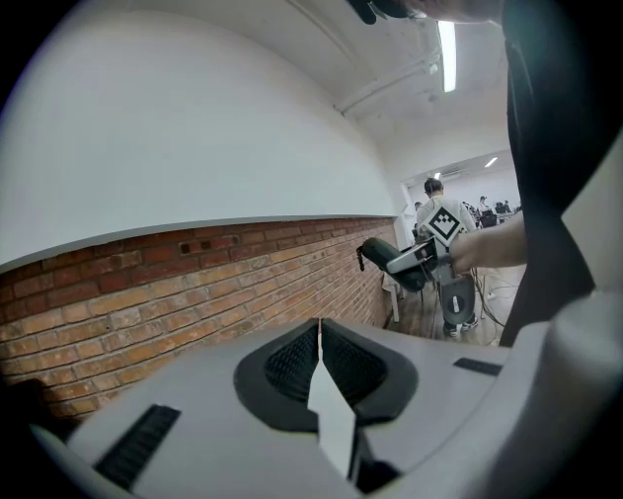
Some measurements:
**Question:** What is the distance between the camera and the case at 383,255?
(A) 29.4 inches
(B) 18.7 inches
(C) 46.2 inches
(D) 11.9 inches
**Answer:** D

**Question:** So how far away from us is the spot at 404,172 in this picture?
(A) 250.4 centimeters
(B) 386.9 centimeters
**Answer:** A

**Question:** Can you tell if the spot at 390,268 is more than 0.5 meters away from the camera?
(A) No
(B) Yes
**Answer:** A

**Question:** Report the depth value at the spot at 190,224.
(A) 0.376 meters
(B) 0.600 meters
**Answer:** A

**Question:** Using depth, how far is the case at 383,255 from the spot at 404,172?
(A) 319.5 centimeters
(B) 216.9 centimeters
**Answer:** A

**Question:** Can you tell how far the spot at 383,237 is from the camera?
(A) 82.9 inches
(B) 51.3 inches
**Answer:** A

